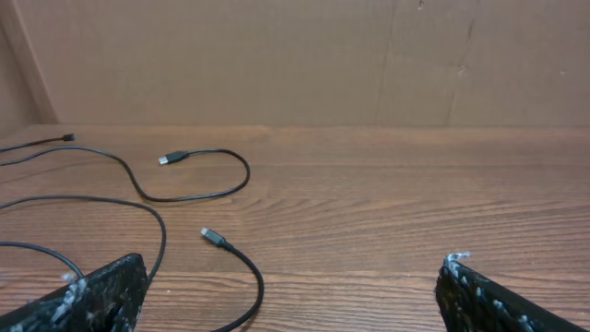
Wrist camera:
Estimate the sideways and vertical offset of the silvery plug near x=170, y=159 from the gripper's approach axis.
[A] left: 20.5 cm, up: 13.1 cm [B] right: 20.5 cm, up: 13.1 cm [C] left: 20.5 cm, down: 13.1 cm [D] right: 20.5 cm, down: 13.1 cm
C
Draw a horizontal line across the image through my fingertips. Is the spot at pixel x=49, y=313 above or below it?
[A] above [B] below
B
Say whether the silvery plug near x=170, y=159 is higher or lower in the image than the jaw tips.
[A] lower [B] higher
B
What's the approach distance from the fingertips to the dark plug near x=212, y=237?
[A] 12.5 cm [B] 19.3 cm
B
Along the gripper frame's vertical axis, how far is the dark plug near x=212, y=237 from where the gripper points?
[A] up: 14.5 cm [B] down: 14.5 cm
B
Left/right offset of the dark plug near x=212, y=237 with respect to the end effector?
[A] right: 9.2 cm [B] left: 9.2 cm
B
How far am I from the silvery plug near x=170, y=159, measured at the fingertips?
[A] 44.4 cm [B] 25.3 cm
A
